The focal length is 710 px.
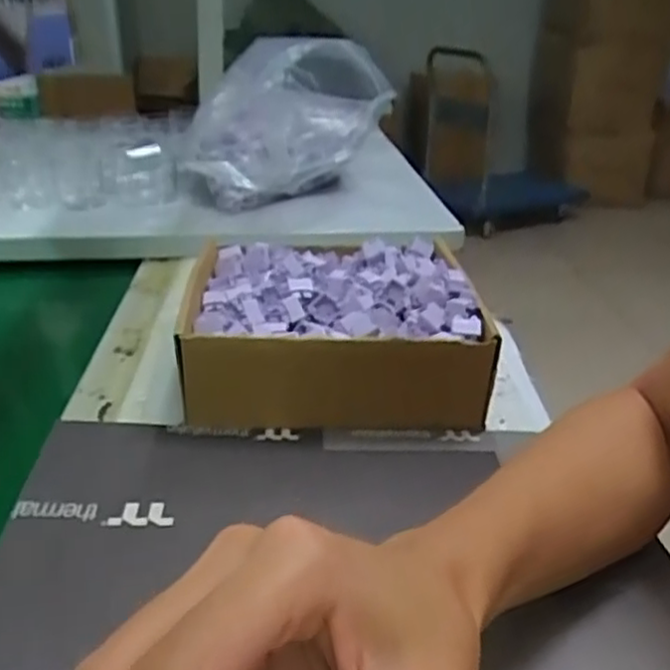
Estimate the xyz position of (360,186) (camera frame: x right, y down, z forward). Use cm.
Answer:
(3.7, -21.9, 104.2)

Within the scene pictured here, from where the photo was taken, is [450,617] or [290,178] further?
[290,178]

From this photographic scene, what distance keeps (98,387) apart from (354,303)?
19.7 cm

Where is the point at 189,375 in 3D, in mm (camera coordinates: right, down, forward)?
(-89, 25, 432)

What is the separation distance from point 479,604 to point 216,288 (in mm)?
371

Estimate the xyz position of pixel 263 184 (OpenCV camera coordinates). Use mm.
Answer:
(-77, -163, 762)

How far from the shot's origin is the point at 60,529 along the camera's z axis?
37.3cm

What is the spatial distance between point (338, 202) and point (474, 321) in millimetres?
579

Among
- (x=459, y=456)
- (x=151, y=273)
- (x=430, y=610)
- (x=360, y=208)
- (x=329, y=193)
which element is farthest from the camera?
(x=360, y=208)

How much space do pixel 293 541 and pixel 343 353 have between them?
270 millimetres

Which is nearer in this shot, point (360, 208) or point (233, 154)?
point (233, 154)

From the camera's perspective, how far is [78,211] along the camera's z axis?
2.669 ft

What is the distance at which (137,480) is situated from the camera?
1.322 ft

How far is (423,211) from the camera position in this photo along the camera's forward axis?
3.998 feet

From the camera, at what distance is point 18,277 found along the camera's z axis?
759 millimetres

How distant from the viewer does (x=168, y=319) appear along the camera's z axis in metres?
0.614

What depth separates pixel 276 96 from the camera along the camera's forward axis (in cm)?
85.6

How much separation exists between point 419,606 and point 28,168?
0.831m

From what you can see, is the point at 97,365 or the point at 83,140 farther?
the point at 83,140

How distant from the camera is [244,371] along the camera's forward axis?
1.425 feet

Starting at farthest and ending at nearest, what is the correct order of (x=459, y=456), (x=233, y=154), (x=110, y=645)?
(x=233, y=154)
(x=459, y=456)
(x=110, y=645)

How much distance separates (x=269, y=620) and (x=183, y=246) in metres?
0.649

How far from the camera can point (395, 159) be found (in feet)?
3.592
